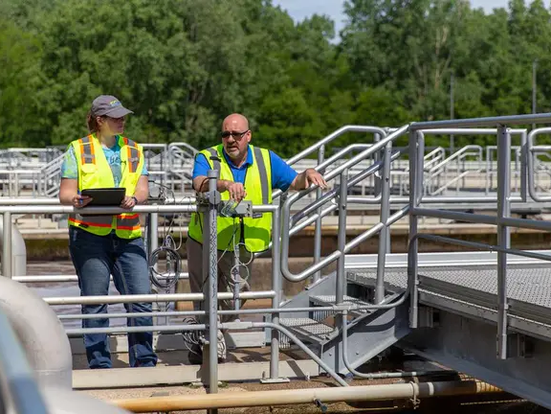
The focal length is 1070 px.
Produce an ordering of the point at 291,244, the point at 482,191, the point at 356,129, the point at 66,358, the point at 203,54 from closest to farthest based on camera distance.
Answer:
the point at 66,358 < the point at 356,129 < the point at 291,244 < the point at 482,191 < the point at 203,54

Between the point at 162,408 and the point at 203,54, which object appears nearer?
the point at 162,408

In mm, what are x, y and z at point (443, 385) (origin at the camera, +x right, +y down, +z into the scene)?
(1083, 1150, 6910)

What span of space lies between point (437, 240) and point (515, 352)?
3.63 feet

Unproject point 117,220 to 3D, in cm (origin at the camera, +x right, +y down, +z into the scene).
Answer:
(-102, 9, 689)

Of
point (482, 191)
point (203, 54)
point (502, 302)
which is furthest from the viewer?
point (203, 54)

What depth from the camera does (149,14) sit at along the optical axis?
66910 mm

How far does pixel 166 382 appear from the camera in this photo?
266 inches

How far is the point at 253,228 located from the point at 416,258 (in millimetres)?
1112

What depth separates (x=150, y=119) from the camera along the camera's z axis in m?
68.5

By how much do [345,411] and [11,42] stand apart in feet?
220

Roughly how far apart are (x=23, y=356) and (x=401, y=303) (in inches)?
218

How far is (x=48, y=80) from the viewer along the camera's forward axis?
218 ft

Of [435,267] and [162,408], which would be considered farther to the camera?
[435,267]

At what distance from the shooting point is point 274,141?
73125 mm

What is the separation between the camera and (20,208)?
6.40 meters

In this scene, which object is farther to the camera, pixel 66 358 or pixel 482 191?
pixel 482 191

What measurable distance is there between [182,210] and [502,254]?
1.93 m

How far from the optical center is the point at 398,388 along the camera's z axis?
674 cm

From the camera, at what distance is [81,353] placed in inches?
303

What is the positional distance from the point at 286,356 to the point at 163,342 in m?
0.92

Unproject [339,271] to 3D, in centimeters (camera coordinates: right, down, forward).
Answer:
(42, 43, 708)

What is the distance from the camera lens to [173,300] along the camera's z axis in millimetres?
6435
